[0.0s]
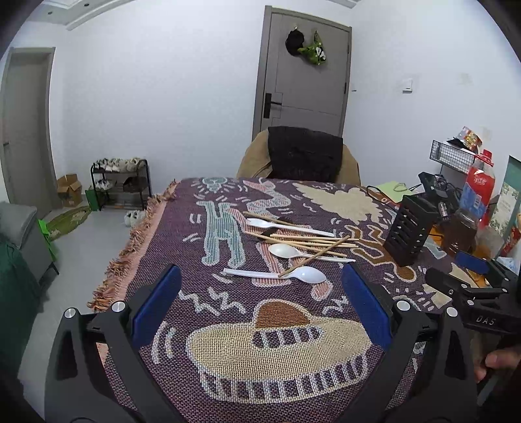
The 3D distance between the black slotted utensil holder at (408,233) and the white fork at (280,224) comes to 261 millimeters.
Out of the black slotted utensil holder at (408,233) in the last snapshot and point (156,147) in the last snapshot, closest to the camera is the black slotted utensil holder at (408,233) in the last snapshot.
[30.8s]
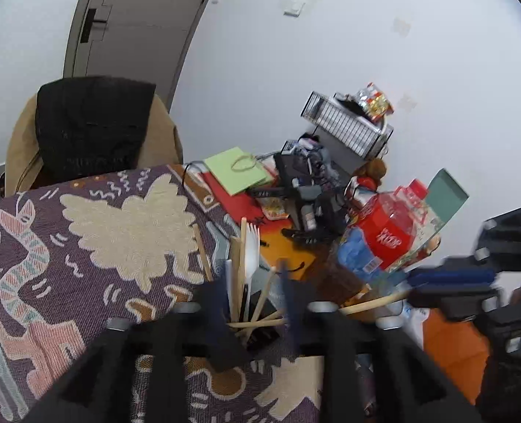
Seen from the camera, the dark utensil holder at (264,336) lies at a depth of 211 millimeters.
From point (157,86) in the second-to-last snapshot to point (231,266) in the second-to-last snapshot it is 1809 millimeters.
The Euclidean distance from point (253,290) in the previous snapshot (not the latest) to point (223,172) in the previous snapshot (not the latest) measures 1689 millimeters.
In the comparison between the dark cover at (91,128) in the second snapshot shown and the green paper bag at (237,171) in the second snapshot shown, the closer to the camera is the dark cover.
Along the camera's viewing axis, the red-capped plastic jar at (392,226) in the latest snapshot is 260 millimeters out.
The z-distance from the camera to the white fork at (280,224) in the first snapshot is 409 millimeters.
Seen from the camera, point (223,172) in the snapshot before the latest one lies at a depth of 1849 millimeters.
